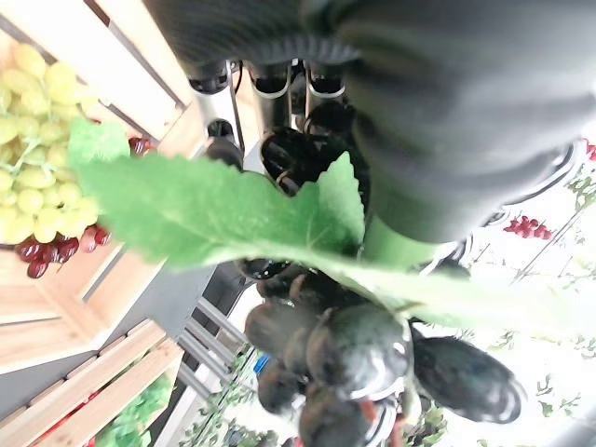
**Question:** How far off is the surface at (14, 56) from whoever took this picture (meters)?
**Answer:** Close to 0.254m.

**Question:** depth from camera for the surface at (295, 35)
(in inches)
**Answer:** I'd estimate 2.6in.

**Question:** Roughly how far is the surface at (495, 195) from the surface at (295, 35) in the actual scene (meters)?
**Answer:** That's roughly 0.056m.

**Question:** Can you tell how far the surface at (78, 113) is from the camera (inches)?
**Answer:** 11.7in from the camera.

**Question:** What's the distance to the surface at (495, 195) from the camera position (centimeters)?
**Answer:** The camera is 6.1cm from the surface at (495, 195).

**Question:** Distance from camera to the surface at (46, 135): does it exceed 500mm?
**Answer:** No

